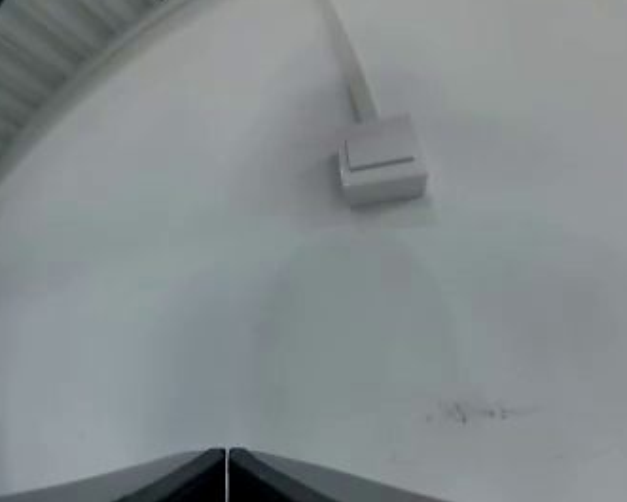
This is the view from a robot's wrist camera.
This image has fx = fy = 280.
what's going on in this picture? a wide-angle view of a plain white wall with a white switch-like box and a strip running up from it, some dark scuff marks, and the dark gripper tips at the bottom edge.
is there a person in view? no, nobody's in view
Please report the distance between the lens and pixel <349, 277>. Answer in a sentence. Pixel <349, 277> appears at a camera distance of 310mm.
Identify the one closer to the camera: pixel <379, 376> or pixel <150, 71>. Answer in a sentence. Weighing pixel <379, 376> against pixel <150, 71> for camera distance, the nearer is pixel <379, 376>.
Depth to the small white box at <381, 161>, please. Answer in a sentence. The picture puts the small white box at <381, 161> at a depth of 303mm.
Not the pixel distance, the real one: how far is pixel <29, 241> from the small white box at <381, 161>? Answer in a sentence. A straight line from pixel <29, 241> to the small white box at <381, 161> would be 953mm long.
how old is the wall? can't tell from the photo
